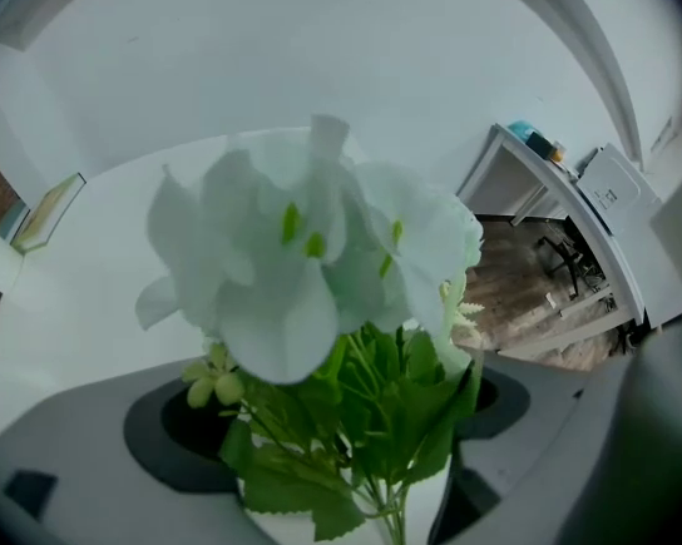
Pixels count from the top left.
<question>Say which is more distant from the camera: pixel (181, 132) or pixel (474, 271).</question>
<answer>Looks like pixel (474, 271).</answer>
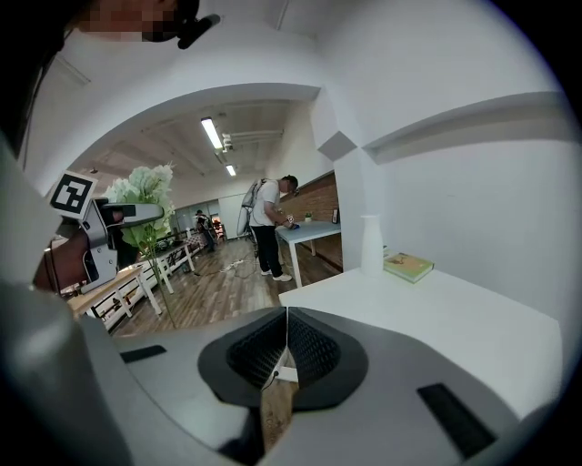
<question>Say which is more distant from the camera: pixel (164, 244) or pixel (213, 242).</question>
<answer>Looks like pixel (213, 242).</answer>
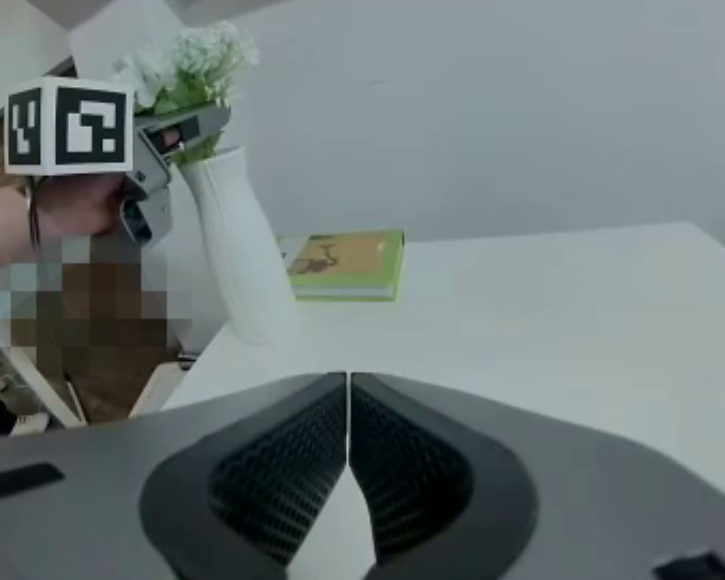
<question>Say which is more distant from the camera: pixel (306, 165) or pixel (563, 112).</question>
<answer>Looks like pixel (306, 165).</answer>
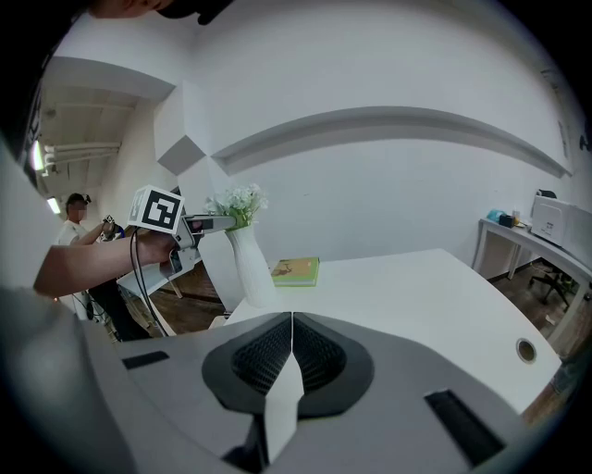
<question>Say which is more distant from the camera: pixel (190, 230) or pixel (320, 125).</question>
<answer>Looks like pixel (320, 125).</answer>
